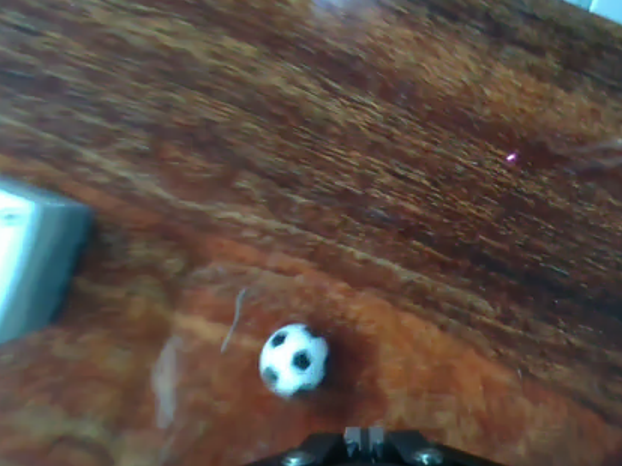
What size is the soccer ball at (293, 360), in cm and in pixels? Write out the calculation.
True size ~ 3.5 cm
Edge pixels: (293, 325), (293, 394)
Size in pixels = 394 - 325 = 69 px
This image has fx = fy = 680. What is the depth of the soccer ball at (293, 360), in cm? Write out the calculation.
Distance from the camera = focal length * true size / size in pixels = 680 * 3.5 / 69 = 34.5 cm
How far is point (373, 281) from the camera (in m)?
0.381
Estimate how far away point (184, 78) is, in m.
0.373
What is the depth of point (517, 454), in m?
0.388
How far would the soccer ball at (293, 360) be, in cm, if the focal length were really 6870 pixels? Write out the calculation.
Distance from the camera = focal length * true size / size in pixels = 6870 * 3.5 / 69 = 348.5 cm
